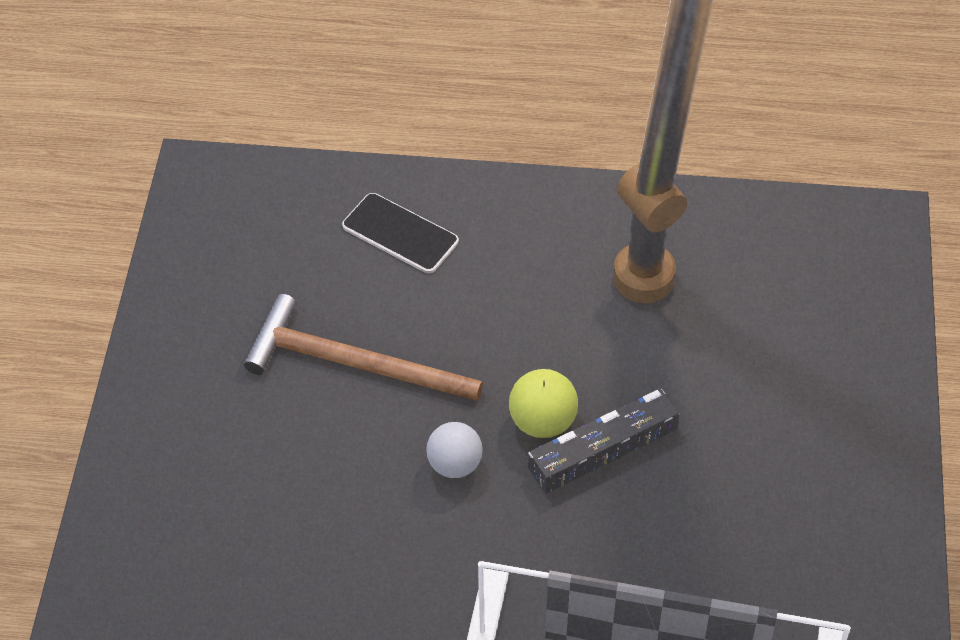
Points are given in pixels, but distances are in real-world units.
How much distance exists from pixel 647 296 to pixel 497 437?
0.277 meters

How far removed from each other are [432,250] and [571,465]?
388 mm

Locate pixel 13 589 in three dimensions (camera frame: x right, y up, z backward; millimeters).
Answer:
(-738, -426, -2970)

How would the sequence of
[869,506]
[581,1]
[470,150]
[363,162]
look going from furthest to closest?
[581,1] → [470,150] → [363,162] → [869,506]

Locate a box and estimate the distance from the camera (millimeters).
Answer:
(603, 440), 2238 millimeters

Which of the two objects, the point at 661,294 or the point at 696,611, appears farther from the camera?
the point at 661,294

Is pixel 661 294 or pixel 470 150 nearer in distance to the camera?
pixel 661 294

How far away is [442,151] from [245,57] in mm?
457

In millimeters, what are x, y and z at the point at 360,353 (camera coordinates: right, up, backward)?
(-148, -42, -2331)

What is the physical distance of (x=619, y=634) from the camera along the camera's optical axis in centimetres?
203.5

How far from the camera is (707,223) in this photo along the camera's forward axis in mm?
2480

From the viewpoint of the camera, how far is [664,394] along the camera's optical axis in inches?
89.59

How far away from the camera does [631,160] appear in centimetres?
348.3

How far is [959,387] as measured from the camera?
10.423 ft

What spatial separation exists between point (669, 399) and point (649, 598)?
1.198ft

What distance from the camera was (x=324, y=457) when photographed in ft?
7.454

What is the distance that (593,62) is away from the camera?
3.631 m

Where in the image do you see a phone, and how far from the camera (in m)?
[400,233], 2.465 m

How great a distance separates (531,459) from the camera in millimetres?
2232
